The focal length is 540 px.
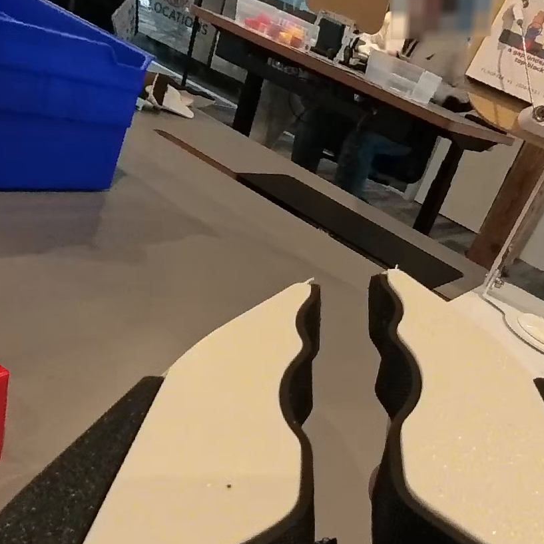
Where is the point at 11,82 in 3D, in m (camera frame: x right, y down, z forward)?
(-0.144, -0.106, 0.352)

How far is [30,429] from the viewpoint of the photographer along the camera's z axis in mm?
207

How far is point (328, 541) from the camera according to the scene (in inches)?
7.49

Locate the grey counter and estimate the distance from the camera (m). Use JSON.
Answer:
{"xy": [95, 248], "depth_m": 0.354}

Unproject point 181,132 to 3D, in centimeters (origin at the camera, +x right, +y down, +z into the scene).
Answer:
(-9.9, -16.3, 69.8)

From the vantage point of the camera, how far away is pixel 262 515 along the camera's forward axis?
0.220 ft

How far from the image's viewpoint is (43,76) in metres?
0.362

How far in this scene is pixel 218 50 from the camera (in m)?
2.329

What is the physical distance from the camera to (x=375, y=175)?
8.269ft

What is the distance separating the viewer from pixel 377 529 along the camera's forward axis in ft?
0.249

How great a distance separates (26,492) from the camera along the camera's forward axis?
0.247ft
